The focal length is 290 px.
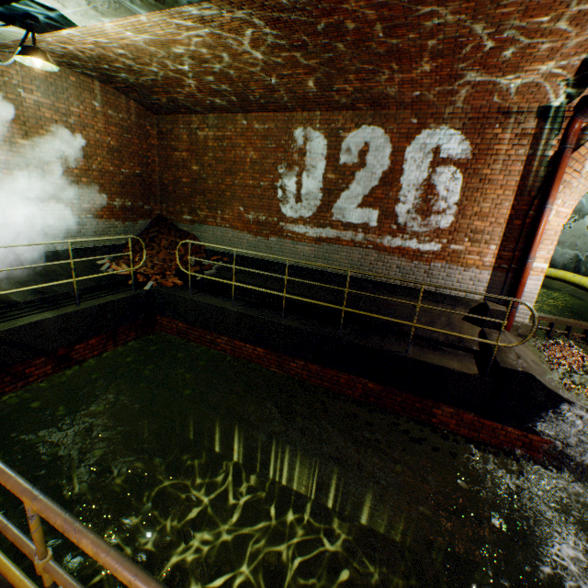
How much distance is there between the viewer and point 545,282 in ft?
41.1

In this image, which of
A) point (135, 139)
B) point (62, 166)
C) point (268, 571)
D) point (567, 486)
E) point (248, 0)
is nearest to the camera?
point (248, 0)

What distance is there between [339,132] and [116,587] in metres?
10.6

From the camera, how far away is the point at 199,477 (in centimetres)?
765

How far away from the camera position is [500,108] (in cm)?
562

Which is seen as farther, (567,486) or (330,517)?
(330,517)

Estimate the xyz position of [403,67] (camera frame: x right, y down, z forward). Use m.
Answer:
(1.87, -3.85, 5.00)

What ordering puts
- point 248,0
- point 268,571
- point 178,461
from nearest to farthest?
point 248,0 → point 268,571 → point 178,461

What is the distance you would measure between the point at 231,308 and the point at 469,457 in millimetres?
5353

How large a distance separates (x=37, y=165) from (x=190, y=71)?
158 inches

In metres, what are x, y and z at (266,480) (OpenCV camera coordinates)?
(-0.67, 4.62, 7.31)

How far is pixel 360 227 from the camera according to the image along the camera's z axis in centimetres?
721

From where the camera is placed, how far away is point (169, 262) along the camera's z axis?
877 centimetres

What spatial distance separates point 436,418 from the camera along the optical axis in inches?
208

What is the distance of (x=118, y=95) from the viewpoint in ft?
25.7

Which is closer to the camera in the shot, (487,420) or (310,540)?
(487,420)

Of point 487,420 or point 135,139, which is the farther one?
point 135,139

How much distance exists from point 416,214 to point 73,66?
27.3 feet

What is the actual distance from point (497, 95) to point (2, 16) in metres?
7.53

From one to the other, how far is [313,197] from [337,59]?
116 inches

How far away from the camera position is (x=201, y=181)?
878 cm

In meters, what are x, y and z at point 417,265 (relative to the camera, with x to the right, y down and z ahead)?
(2.89, -0.68, 6.88)

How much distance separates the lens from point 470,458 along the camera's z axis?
17.1ft
